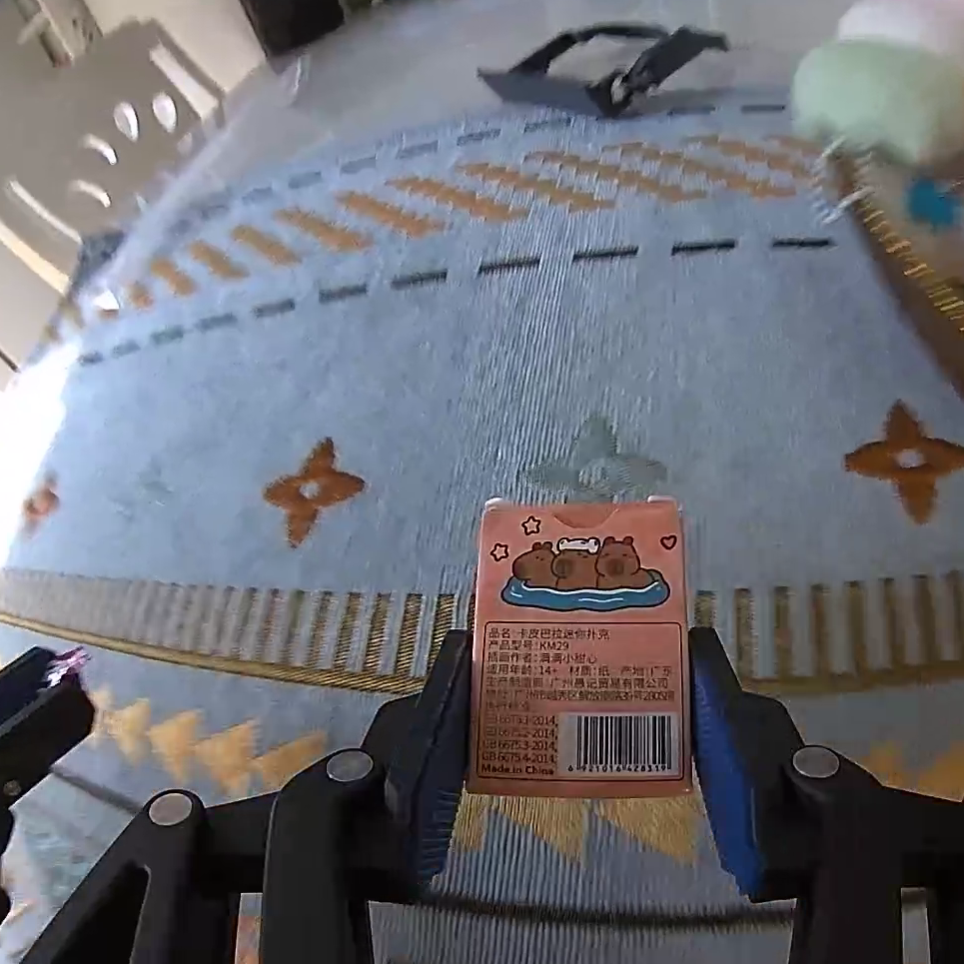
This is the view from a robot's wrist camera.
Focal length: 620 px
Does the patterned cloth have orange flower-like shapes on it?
Yes, it does.
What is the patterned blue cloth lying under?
A clear plastic sheet and the objects on the table
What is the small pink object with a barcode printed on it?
It is a small box of mini playing cards.
the pink card box at <579, 641> how wide
about 1.5 in
Find the distance between the pink card box at <579, 641> and the camera.
about 4.2 in
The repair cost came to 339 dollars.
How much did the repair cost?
339 dollars
